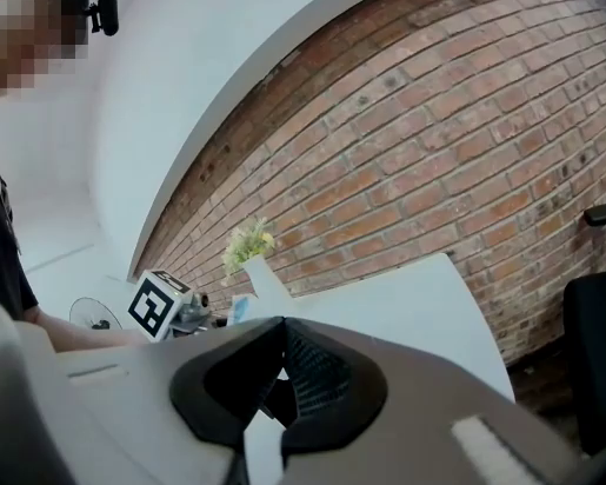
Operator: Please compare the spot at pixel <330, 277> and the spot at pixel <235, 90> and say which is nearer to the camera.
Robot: spot at pixel <235, 90>
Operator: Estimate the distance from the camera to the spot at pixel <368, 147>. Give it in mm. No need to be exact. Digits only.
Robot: 411
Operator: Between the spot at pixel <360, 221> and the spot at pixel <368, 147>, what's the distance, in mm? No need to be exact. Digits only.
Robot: 200
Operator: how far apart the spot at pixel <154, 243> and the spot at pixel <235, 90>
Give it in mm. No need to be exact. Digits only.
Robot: 1288
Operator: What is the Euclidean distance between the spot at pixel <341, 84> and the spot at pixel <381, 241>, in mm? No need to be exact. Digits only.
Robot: 443
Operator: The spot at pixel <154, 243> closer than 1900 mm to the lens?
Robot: yes
